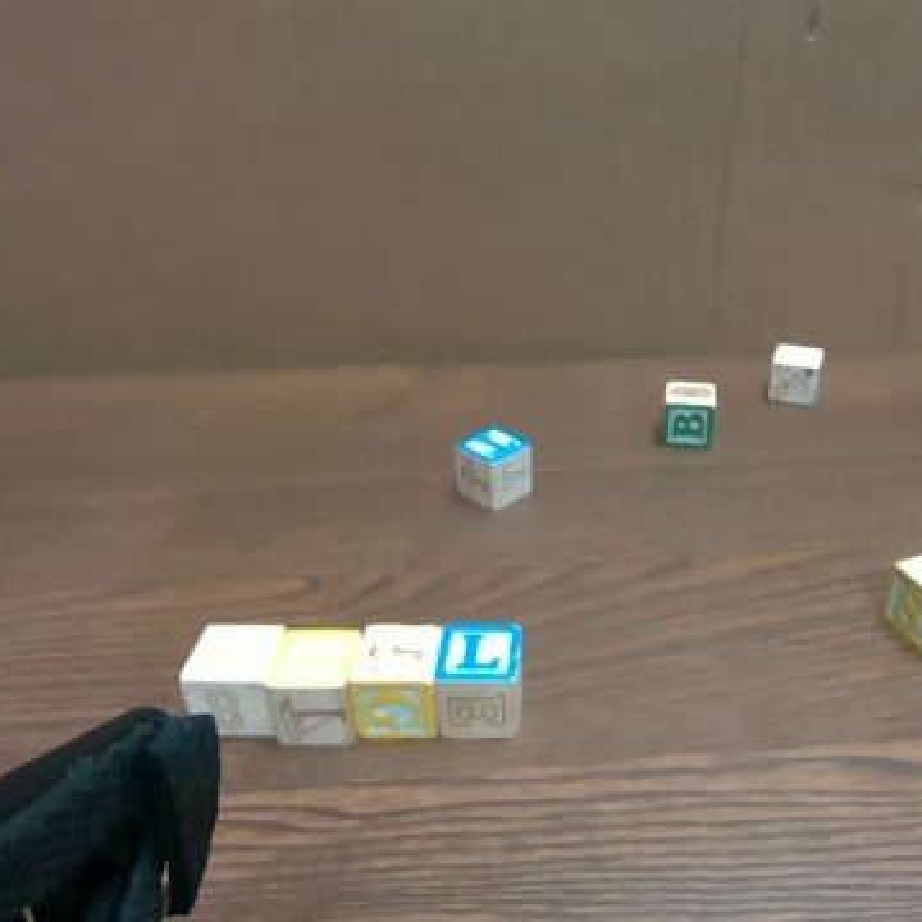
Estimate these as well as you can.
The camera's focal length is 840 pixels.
- Hey, how wide's the yellow cube near (x=393, y=677)?
- About 1.1in
- What length does the yellow cube near (x=393, y=677) have?
- About 1.6in
